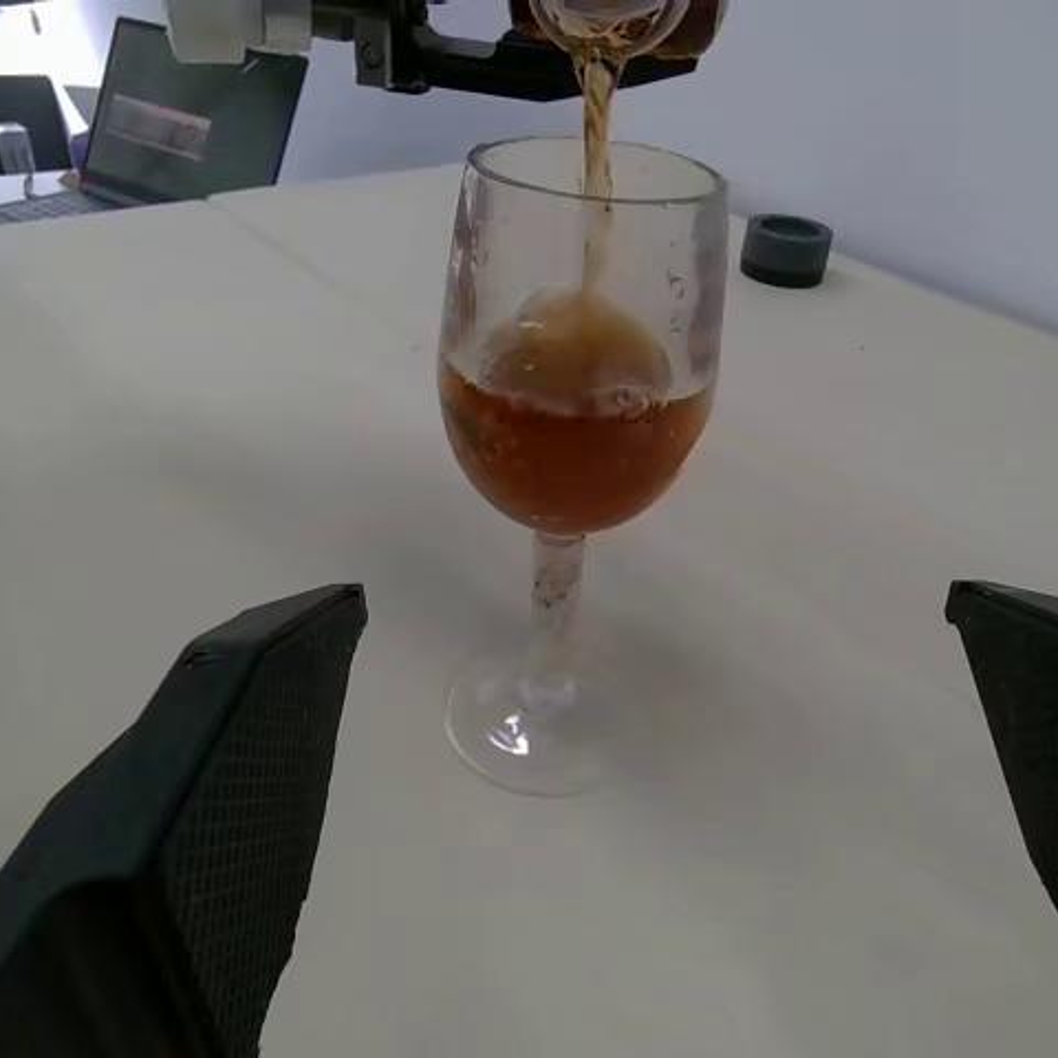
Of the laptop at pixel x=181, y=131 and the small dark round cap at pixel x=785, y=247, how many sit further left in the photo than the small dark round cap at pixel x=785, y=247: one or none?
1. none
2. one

2

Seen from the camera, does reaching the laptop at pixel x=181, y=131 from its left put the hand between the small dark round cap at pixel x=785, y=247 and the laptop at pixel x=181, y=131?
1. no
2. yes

1

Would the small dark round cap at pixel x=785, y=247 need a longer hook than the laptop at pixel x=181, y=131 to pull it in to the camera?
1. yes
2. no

2

